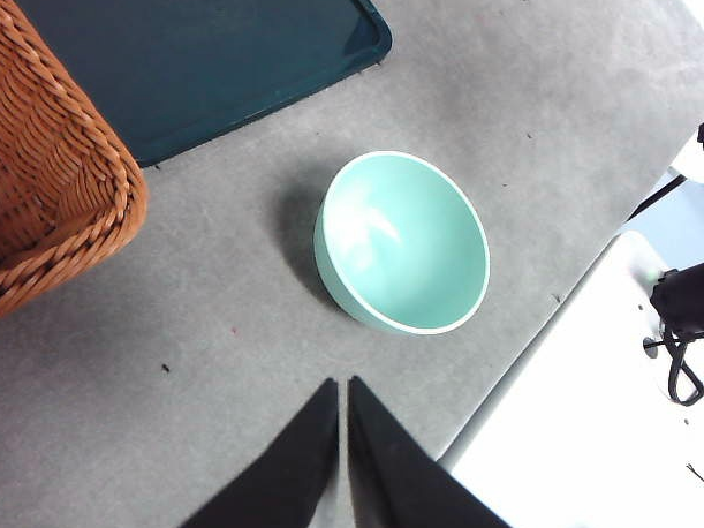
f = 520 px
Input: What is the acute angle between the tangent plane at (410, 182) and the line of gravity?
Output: approx. 28 degrees
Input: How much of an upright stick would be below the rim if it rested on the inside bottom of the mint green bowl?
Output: approx. 5.4cm
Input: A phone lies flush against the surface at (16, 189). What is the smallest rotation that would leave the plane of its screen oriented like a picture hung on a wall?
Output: approx. 87 degrees
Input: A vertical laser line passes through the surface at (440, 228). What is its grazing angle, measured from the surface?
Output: approx. 31 degrees
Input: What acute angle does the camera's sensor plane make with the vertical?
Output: approx. 56 degrees
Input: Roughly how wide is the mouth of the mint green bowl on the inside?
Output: approx. 11.4cm
